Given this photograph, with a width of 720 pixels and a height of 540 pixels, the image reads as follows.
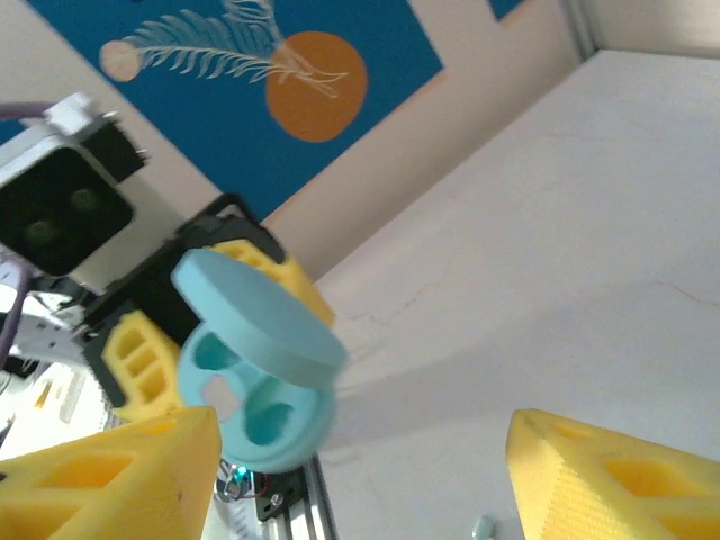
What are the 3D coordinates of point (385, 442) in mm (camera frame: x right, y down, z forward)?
(31, 191, 489)

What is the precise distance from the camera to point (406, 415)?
496 millimetres

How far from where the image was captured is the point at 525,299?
1.642 ft

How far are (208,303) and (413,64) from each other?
0.698 m

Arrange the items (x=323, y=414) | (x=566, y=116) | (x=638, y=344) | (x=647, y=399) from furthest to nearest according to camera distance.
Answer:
(x=566, y=116) > (x=638, y=344) > (x=647, y=399) > (x=323, y=414)

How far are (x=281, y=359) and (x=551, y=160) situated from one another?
62.3 cm

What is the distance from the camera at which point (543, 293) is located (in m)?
0.492

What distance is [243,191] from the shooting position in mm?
730

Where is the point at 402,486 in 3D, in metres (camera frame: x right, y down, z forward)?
(0.045, 0.219, 0.445)

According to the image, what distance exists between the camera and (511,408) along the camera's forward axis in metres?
0.429

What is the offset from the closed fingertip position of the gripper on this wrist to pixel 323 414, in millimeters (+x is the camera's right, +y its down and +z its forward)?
(-11, 6, 28)

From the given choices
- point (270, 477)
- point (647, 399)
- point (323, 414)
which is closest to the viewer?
point (323, 414)

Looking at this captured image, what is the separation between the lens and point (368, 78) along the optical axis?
2.289 feet

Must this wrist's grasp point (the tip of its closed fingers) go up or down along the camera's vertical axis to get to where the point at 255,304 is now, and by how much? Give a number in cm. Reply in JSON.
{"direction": "up", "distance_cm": 2.5}

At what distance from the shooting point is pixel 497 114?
2.602 feet

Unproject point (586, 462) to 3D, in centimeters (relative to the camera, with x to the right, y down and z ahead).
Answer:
(3.5, 2.9, 6.7)

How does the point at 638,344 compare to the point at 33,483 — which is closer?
the point at 33,483

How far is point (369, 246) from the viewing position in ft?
2.487

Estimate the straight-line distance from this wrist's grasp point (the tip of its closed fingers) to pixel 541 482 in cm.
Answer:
3.5

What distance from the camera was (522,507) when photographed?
8.6 centimetres

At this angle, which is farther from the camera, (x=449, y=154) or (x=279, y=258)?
(x=449, y=154)

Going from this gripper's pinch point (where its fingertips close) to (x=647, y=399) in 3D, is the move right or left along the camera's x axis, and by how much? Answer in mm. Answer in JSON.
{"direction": "right", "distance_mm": 240}

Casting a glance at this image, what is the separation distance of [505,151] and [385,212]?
0.773 feet

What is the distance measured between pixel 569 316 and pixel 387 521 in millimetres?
276

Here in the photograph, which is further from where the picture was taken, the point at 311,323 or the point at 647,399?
the point at 647,399

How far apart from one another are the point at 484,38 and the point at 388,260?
39.7 cm

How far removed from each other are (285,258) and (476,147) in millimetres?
727
